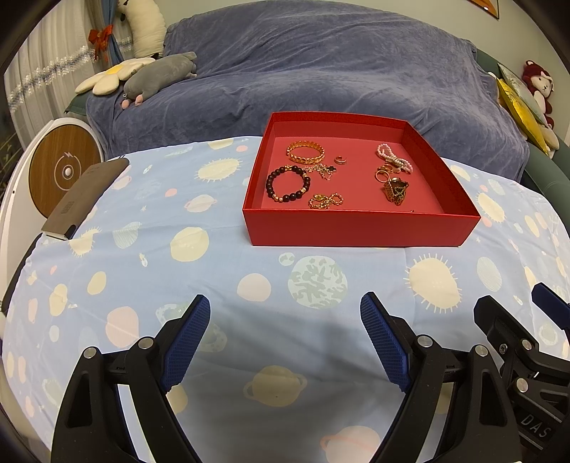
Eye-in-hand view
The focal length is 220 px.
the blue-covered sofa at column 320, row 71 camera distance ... 749 mm
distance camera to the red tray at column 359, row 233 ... 193 mm
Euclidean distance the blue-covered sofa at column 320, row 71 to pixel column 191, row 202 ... 882 mm
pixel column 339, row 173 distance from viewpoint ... 287 mm
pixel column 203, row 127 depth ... 733 mm
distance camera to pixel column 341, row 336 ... 158 mm
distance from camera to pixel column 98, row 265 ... 202 mm
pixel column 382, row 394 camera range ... 124 mm
